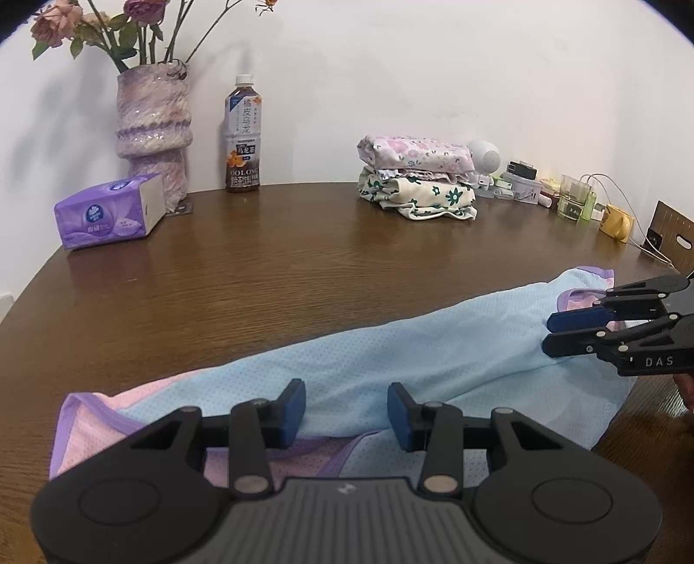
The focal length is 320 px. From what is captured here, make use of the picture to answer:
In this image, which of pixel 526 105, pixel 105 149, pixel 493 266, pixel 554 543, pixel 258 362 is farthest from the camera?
pixel 526 105

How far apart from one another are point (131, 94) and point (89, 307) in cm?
34.0

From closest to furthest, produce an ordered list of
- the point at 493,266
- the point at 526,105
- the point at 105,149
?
the point at 493,266 < the point at 105,149 < the point at 526,105

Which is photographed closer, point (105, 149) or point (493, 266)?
point (493, 266)

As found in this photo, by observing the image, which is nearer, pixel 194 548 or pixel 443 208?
pixel 194 548

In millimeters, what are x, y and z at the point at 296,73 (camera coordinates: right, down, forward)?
(-94, -448, 472)

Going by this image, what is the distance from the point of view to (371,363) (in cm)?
18.5

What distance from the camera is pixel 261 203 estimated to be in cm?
45.5

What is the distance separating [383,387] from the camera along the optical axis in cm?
17.1

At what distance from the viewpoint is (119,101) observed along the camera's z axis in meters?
0.316

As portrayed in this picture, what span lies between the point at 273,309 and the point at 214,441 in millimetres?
156

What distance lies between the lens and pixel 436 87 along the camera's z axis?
56.0 centimetres

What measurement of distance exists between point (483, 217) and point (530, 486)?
54.0cm

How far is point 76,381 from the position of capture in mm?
154

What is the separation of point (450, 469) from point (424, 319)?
6.17 inches

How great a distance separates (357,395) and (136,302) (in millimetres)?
200

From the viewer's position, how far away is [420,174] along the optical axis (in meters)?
0.438

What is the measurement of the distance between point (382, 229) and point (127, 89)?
1.446 ft

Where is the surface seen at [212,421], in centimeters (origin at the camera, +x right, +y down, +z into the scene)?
(-4.2, 3.4, 9.1)

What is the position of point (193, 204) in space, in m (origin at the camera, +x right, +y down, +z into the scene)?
(-0.245, -0.176, 0.454)

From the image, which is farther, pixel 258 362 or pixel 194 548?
pixel 258 362

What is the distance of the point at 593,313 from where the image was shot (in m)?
0.196

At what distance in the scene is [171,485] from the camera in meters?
0.054
